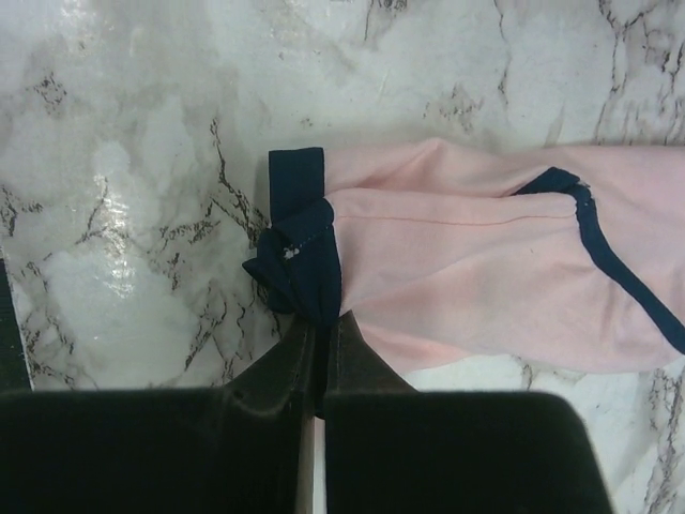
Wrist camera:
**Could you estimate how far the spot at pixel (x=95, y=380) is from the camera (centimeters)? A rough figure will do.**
14

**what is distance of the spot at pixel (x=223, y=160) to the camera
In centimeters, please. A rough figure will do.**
13

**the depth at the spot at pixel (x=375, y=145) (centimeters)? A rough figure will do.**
14

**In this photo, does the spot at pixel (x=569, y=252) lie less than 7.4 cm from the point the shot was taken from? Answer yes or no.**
no

